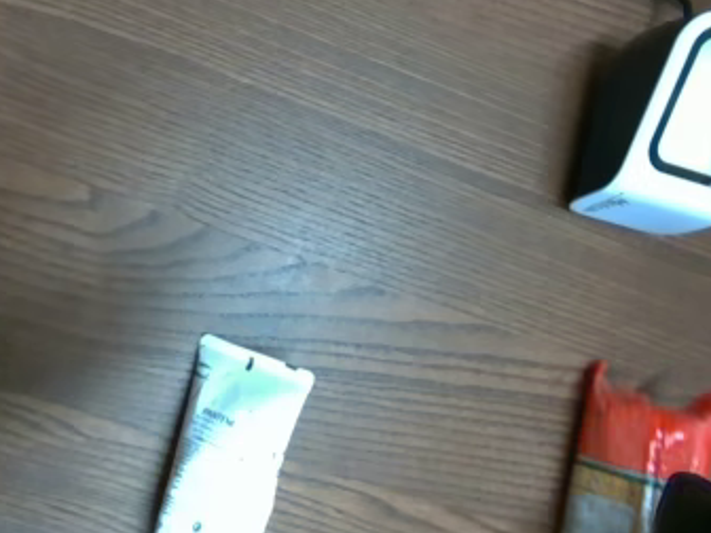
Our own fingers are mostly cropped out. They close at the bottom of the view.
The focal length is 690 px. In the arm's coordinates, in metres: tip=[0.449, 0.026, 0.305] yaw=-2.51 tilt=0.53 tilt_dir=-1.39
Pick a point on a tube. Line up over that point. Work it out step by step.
Tube: at (246, 396)
Spot straight below the gripper: (144, 336)
Error right in the picture ≈ 0.057 m
Error up in the picture ≈ -0.033 m
Picture right, in the arm's axes = (cos(yaw), sin(yaw)) = (cos(-2.51), sin(-2.51)) = (-0.807, -0.590)
Picture up, in the arm's axes = (-sin(yaw), cos(yaw)) = (0.590, -0.807)
Move = error right · picture right + error up · picture up = 0.057 · (-0.807, -0.590) + (-0.033) · (0.590, -0.807) = (-0.065, -0.007) m
Target = tip + move = (0.449, 0.026) + (-0.065, -0.007) = (0.384, 0.019) m
Length of the move = √((-0.065)² + (-0.007)²) = 0.065 m
Lined up before moving (within 0.02 m)? 0.065 ≥ 0.02, so no
